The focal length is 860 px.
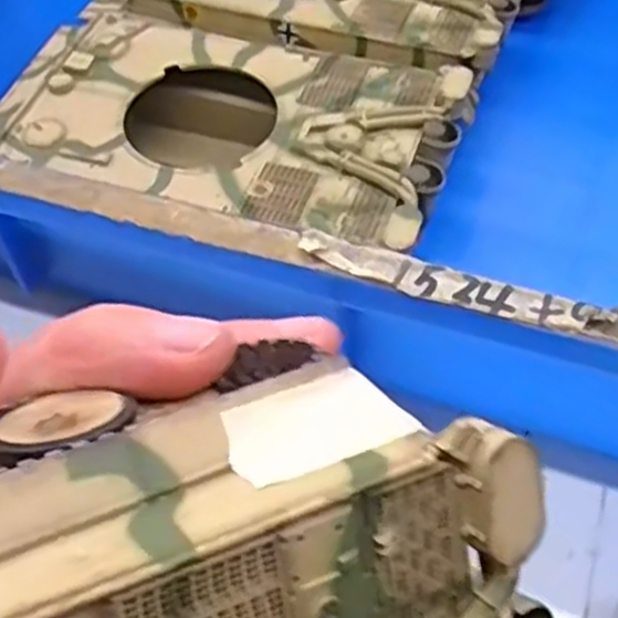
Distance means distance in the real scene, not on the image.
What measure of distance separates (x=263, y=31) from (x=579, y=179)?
5.68 inches

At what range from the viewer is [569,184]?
358 mm

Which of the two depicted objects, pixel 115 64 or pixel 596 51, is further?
pixel 596 51

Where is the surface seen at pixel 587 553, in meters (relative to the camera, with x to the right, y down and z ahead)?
(0.084, 0.074, 0.261)

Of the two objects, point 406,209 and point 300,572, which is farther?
point 406,209

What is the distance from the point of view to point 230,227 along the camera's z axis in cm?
24.9

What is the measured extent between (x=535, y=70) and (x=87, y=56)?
0.206 metres

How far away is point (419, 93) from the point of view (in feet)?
1.013

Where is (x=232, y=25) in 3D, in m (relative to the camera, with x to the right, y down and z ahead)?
(-0.032, -0.117, 0.353)

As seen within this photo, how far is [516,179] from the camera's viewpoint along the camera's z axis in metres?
0.355

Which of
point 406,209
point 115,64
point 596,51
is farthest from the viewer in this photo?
point 596,51

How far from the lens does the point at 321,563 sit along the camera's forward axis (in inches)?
4.24

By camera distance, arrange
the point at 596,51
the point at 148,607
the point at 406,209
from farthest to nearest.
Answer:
the point at 596,51 → the point at 406,209 → the point at 148,607

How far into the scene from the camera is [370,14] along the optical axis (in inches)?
13.68

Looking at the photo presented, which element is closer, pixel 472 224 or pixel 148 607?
pixel 148 607

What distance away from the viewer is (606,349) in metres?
0.220

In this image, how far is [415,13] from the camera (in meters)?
0.346

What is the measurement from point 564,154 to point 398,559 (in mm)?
291

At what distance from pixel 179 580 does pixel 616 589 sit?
194 millimetres

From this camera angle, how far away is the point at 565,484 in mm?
275

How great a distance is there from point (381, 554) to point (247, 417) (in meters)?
0.026

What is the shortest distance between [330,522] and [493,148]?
0.933 ft

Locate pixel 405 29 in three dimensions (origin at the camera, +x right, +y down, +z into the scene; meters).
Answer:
(0.038, -0.110, 0.339)
